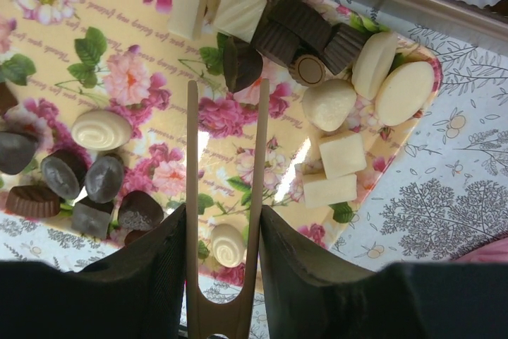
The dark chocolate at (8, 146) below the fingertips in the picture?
nope

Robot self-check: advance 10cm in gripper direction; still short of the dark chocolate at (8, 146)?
nope

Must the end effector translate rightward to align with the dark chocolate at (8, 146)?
nope

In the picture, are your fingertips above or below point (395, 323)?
above

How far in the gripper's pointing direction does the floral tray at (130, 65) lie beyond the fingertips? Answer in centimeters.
9.2cm

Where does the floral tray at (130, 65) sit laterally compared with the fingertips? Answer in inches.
2.3in left

